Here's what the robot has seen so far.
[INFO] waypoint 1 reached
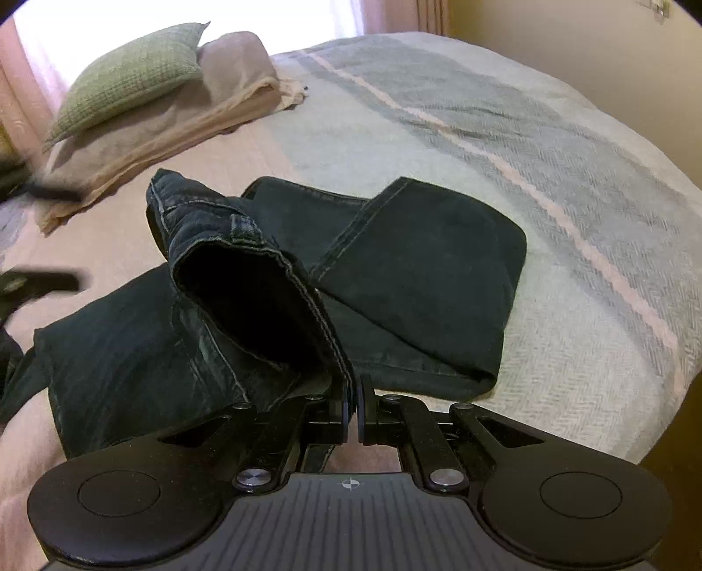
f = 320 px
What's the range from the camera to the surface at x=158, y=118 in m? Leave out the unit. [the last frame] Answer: 0.629
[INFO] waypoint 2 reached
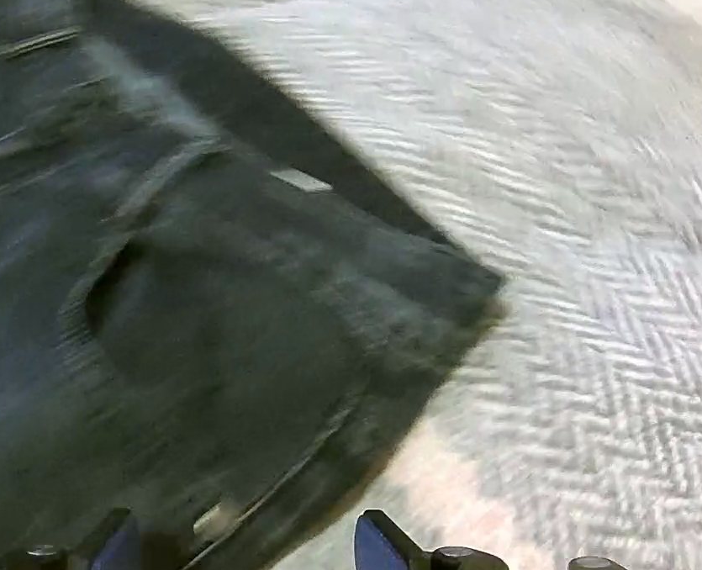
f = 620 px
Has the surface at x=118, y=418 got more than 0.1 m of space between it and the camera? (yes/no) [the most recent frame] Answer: Yes.
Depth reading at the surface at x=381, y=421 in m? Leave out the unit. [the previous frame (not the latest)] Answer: 0.089
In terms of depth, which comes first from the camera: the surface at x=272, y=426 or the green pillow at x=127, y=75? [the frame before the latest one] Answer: surface at x=272, y=426
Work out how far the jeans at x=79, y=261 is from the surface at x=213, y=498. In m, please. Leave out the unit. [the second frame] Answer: 0.100
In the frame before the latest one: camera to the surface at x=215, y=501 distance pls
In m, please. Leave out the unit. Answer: 0.047
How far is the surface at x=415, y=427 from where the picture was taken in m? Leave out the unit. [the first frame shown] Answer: 0.075
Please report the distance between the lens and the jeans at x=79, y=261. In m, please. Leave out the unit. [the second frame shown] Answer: 0.209
